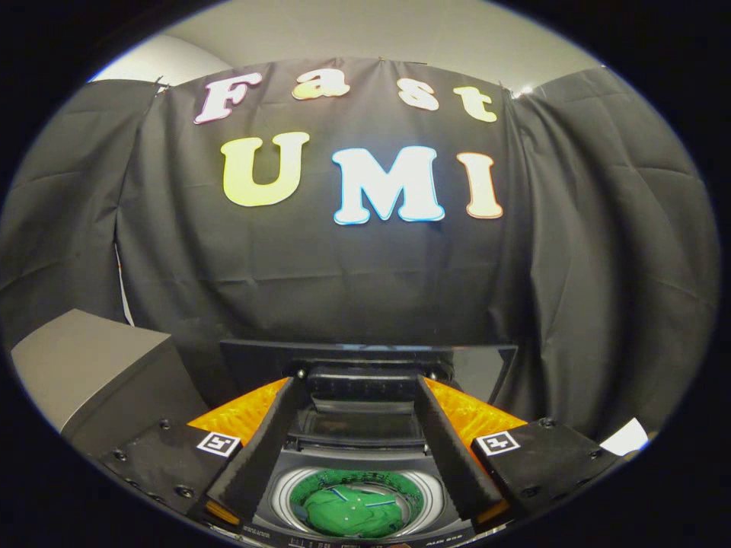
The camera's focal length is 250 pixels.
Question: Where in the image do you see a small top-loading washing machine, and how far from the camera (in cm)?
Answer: (354, 456), 29 cm

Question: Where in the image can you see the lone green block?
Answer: This photo doesn't show any lone green block.

